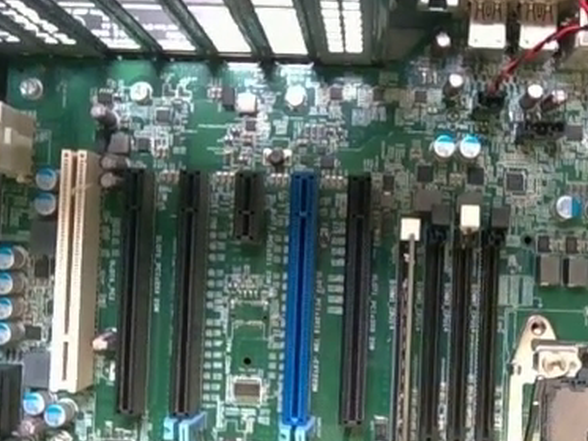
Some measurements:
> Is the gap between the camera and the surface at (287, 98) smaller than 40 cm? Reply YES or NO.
YES
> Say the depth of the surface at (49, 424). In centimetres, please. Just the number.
23.2
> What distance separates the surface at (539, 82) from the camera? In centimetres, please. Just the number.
22.7
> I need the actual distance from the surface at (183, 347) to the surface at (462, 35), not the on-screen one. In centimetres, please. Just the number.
15.6
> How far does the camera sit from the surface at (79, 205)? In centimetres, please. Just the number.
23.0
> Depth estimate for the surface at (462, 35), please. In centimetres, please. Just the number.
23.0
